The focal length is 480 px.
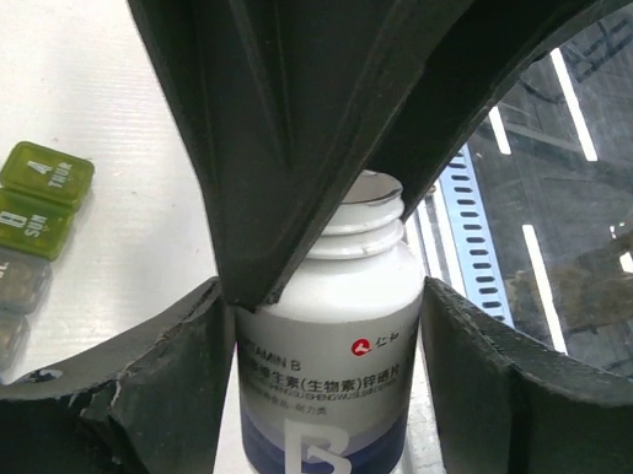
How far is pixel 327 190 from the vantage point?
9.0 cm

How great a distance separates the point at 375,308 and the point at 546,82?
47.3 centimetres

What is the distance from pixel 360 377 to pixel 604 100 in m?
0.536

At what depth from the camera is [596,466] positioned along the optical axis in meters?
0.054

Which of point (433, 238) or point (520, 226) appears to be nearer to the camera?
point (433, 238)

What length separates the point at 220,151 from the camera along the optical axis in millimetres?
104

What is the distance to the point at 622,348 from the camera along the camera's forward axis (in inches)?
15.63

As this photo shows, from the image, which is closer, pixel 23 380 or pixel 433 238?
pixel 23 380

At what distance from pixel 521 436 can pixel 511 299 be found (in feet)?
1.077

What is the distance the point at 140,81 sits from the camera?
32.1 centimetres

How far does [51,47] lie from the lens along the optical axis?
0.307m

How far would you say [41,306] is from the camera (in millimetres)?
256

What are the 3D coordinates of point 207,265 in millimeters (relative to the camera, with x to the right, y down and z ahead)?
(-66, 17, 295)

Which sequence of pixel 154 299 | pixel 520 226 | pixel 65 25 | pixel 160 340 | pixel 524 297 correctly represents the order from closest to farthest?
pixel 160 340 → pixel 154 299 → pixel 65 25 → pixel 524 297 → pixel 520 226

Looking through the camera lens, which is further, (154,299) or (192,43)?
(154,299)

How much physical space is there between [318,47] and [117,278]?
229 mm

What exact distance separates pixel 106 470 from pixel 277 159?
0.059 m

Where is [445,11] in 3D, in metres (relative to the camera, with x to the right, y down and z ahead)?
(0.020, -0.034, 0.072)

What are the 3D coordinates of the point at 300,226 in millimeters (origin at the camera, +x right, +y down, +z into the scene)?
(-3, -2, 95)

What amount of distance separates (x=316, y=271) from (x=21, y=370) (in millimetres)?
206

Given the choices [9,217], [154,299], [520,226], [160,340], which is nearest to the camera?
[160,340]

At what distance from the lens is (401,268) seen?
4.70 inches

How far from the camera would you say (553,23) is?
0.113 m
